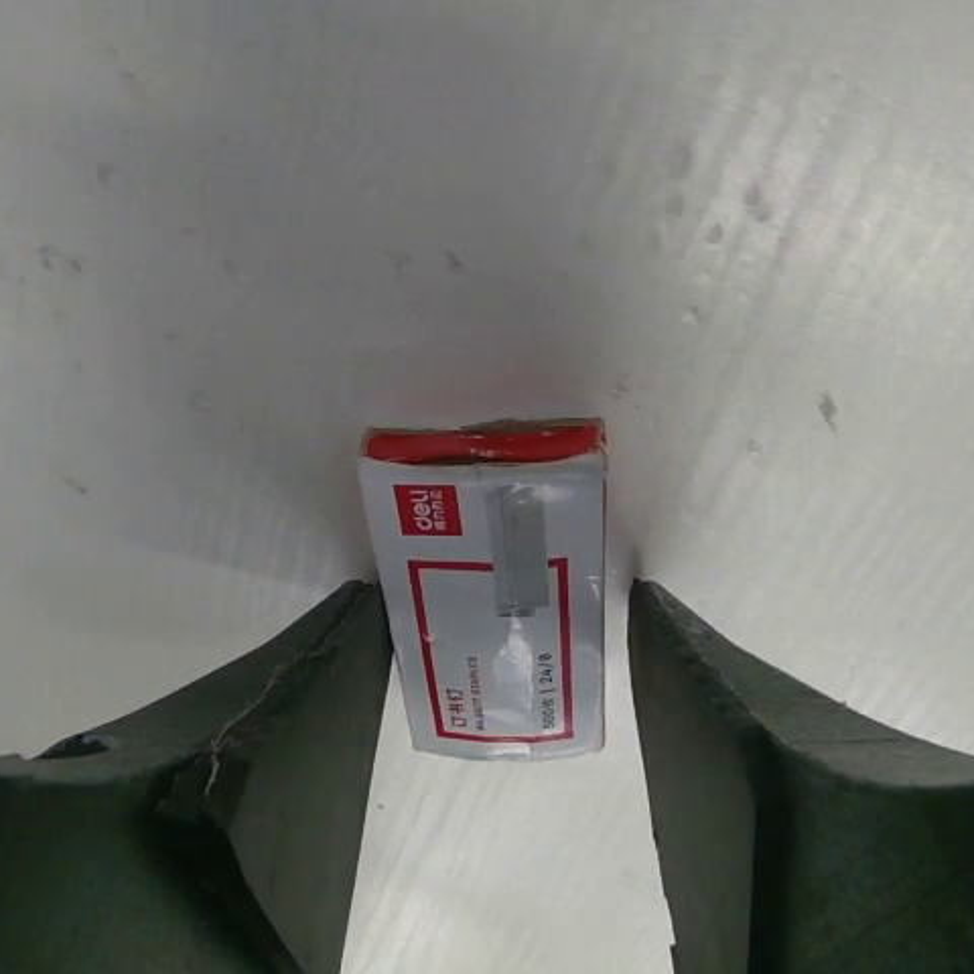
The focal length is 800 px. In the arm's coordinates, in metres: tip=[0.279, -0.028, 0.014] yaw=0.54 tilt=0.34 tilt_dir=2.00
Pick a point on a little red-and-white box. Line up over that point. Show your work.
Little red-and-white box: at (488, 516)
Where the gripper would land: (504, 591)
Gap right in the image: about -0.003 m
Gap up in the image: about 0.025 m
Image right, in the arm's axes = (cos(yaw), sin(yaw)) = (cos(0.54), sin(0.54)) = (0.858, 0.514)
Image up, in the arm's axes = (-sin(yaw), cos(yaw)) = (-0.514, 0.858)
Move = gap right * image right + gap up * image up = -0.003 * (0.858, 0.514) + 0.025 * (-0.514, 0.858) = (-0.015, 0.020) m
New position = tip + move = (0.279, -0.028) + (-0.015, 0.020) = (0.264, -0.008) m
Length of the move = sqrt((-0.015)^2 + 0.020^2) = 0.025 m
Lined up before moving (within 0.02 m)? 0.025 >= 0.02, so no
